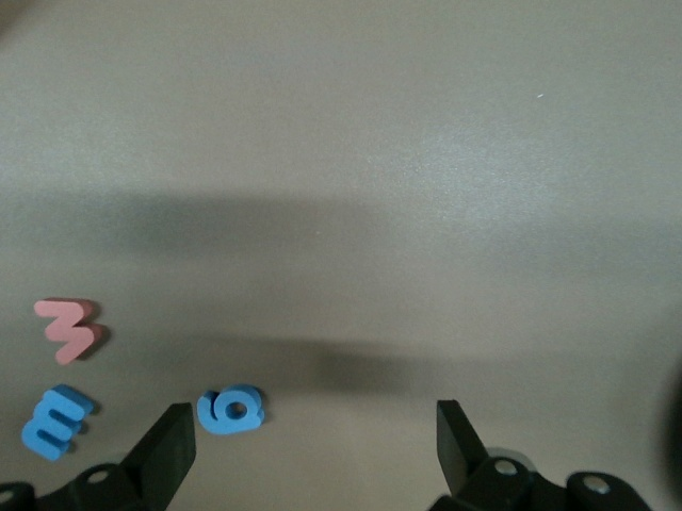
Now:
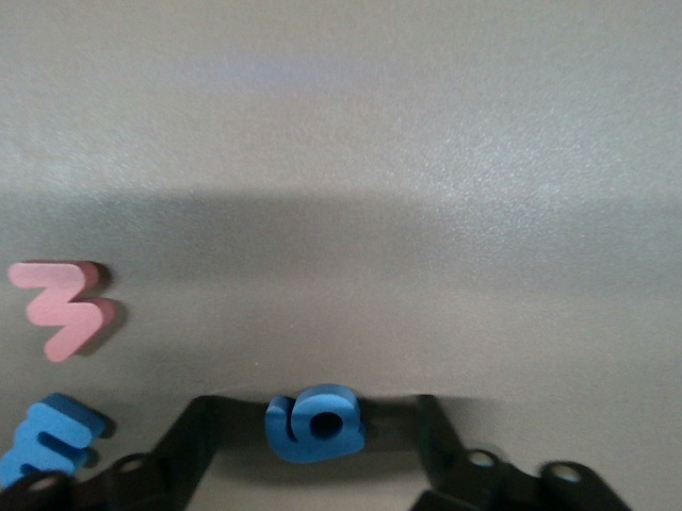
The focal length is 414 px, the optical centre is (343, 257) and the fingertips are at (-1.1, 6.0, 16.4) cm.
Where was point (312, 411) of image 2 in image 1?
[227, 401]
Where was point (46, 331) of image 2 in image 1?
[57, 344]
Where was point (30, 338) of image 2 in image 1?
[46, 348]
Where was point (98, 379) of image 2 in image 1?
[91, 375]
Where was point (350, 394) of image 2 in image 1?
[254, 391]
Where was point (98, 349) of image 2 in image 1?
[91, 356]
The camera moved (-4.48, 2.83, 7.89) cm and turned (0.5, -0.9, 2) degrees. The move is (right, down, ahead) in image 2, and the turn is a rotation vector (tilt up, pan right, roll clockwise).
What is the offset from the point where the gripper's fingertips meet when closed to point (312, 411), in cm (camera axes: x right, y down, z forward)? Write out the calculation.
In image 1: (227, 401)
Lens distortion: small
Without the rotation = (227, 401) rotated by (-0.5, 0.9, -2) degrees = (239, 408)
Parallax in x = 239 - 312 = -73 px
Pixels from centre = 239 - 343 = -104 px
Depth = (focal length · move right - pixels from centre · move ahead) / parallax = (414 · (-4.48) - (-104) · 7.89) / (-73) = (-1854.72 - (-820.56)) / (-73) = -1034.16 / (-73) = 14.2 cm
Right of the camera = (x - centre x) · depth / focal length = (312 - 343) · 14.2 / 414 = -1.1 cm
Down from the camera = (y - centre y) · depth / focal length = (411 - 257) · 14.2 / 414 = 5.3 cm
Offset = (right, down, depth) - fingertips = (-1.1, 5.3, 14.2) - (-1.1, 6.0, 16.4) = (0.0, -0.7, -2.2) cm
Is that point where the fingertips would close? yes
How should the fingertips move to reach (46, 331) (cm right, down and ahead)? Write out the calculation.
In image 1: (57, 344)
Lens distortion: small
Without the rotation = (57, 344) rotated by (-0.5, 0.9, -2) degrees = (69, 357)
Parallax in y = 357 - 331 = 26 px
Pixels from centre = 357 - 257 = 100 px
Depth = (focal length · move down - pixels from centre · move ahead) / parallax = (414 · 2.83 - 100 · 7.89) / 26 = (1171.62 - 789) / 26 = 382.62 / 26 = 14.7 cm
Right of the camera ≈ -10.7 cm
Down from the camera ≈ 2.7 cm
Offset = (right, down, depth) - fingertips = (-10.7, 2.7, 14.7) - (-1.1, 6.0, 16.4) = (-9.6, -3.3, -1.7) cm
Is that point where the fingertips would close? no
